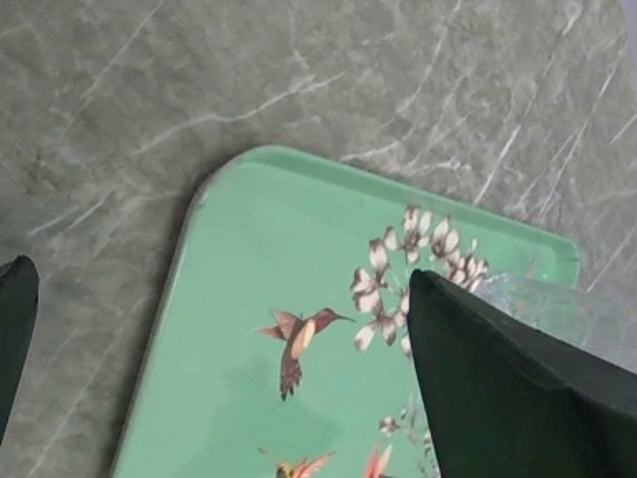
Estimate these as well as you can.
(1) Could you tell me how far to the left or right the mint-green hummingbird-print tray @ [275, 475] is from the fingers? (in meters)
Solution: It's 0.023 metres to the right.
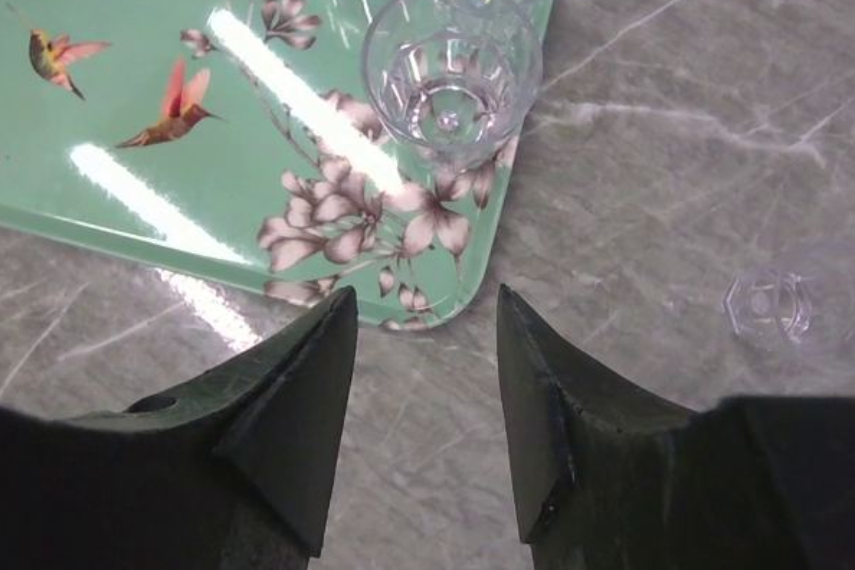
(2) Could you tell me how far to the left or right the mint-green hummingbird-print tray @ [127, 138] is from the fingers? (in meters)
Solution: It's 0.192 metres to the left.
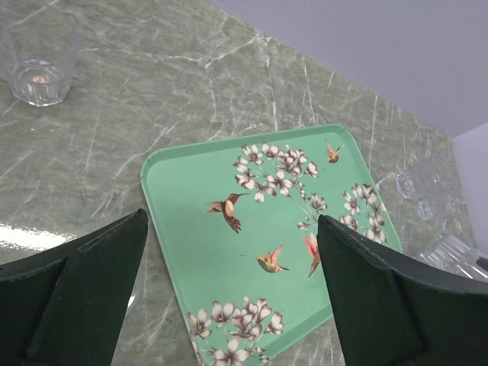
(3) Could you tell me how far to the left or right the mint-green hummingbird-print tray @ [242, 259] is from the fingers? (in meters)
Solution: It's 0.004 metres to the right.
